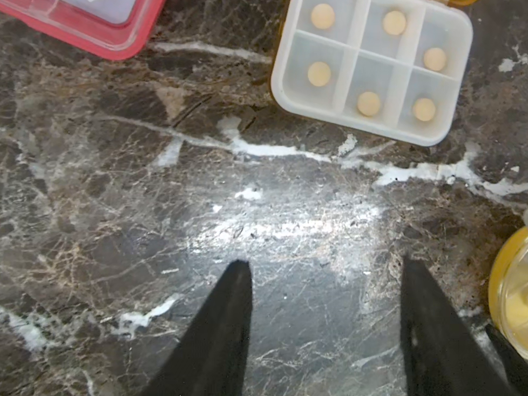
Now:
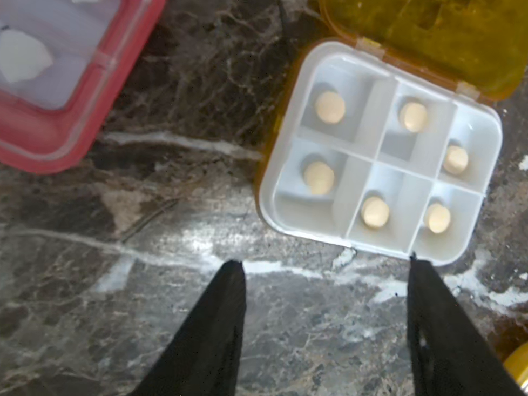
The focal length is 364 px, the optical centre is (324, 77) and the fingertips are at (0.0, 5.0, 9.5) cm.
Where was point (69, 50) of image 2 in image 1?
out of view
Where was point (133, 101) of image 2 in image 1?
[173, 19]
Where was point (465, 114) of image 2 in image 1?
[438, 17]
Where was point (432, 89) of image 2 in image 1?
out of view
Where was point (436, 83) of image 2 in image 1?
out of view
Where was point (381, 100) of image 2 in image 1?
[364, 8]
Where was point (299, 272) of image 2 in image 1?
[311, 156]
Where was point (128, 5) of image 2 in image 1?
out of view
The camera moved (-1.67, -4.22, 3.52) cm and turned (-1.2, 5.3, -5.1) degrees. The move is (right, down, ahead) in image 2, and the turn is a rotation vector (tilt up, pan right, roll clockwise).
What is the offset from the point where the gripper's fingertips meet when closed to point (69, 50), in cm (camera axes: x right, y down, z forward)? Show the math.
Same point in image 1: out of view, so can't triangulate
Depth by eye ~ 10.9 cm
Right of the camera = (x - centre x) * depth / focal length = (69 - 324) * 10.9 / 364 = -7.6 cm
Down from the camera = (y - centre y) * depth / focal length = (50 - 77) * 10.9 / 364 = -0.8 cm
Offset = (right, down, depth) - fingertips = (-7.6, -0.8, 10.9) - (0.0, 5.0, 9.5) = (-7.6, -5.8, 1.4) cm
Would closing now pinch that exact spot? no
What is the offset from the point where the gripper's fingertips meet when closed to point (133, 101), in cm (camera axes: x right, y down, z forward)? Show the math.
Same point in image 1: (173, 19)
Lens distortion: small
With the camera's turn undone = (173, 19) rotated by (1.2, -5.3, 5.1) degrees = (138, -7)
Shift in y = -7 - 101 = -108 px
Pixels from centre = -7 - 77 = -84 px
Depth = (focal length * move down - pixels from centre * move ahead) / shift = (364 * (-4.22) - (-84) * 3.52) / (-108) = (-1536.08 - (-295.68)) / (-108) = -1240.4 / (-108) = 11.5 cm
Right of the camera = (x - centre x) * depth / focal length = (133 - 324) * 11.5 / 364 = -6.0 cm
Down from the camera = (y - centre y) * depth / focal length = (101 - 77) * 11.5 / 364 = 0.8 cm
Offset = (right, down, depth) - fingertips = (-6.0, 0.8, 11.5) - (0.0, 5.0, 9.5) = (-6.0, -4.2, 2.0) cm
Would closing now pinch that exact spot? no
